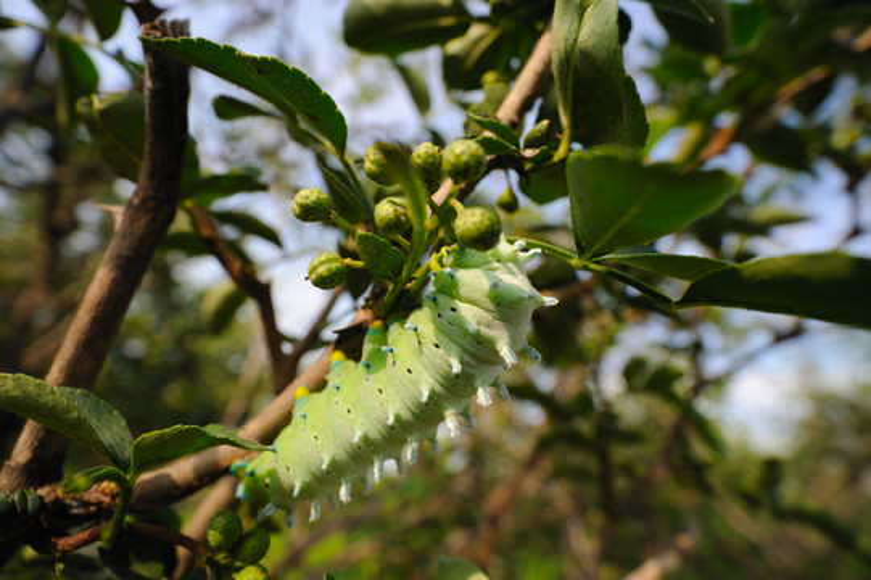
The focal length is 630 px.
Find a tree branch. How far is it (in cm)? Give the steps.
Position in the image: (250, 290)
Edges: (202, 208), (292, 377)
Span in pixels = √((292 - 202)² + (377 - 208)²) = 191 px
Real span ≈ 3.8 cm
Distance from the camera = focal length · real span / span in pixels = 630 · 3.8 / 191 = 12.5 cm
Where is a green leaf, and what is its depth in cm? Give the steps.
Position in the image: (264, 84)
Edges: (140, 37), (346, 126)
Span in pixels = √((346 - 140)² + (126 - 37)²) = 224 px
Real span ≈ 3.2 cm
Distance from the camera = focal length · real span / span in pixels = 630 · 3.2 / 224 = 9.0 cm
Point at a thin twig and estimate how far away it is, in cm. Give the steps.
Position in the image: (279, 410)
Edges: (153, 506), (549, 36)
Span in pixels = √((549 - 153)² + (506 - 36)²) = 615 px
Real span ≈ 9.8 cm
Distance from the camera = focal length · real span / span in pixels = 630 · 9.8 / 615 = 10.0 cm
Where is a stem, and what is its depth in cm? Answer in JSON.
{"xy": [119, 511], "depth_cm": 9.1}
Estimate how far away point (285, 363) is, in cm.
12.4
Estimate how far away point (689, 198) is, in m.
0.069
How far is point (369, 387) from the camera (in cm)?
10.1
